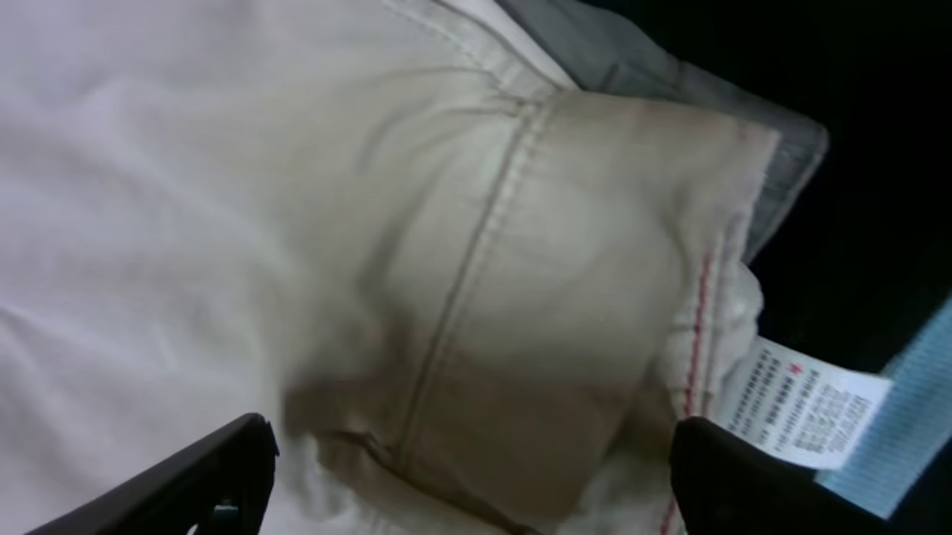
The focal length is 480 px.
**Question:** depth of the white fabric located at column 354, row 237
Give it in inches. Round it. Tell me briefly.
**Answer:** About 4 in from the camera.

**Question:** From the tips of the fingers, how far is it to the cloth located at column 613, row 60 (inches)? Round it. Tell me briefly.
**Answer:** That's about 3 in.

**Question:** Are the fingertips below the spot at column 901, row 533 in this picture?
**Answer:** No.

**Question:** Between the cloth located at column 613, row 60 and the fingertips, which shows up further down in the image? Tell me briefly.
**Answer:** In the image, the fingertips appear further down.

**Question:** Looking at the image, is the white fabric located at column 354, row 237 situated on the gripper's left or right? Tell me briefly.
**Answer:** From what I can see, left.

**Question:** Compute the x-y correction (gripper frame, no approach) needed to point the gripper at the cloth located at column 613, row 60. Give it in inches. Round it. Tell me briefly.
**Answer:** Move 1 in to the right and 3 in up.

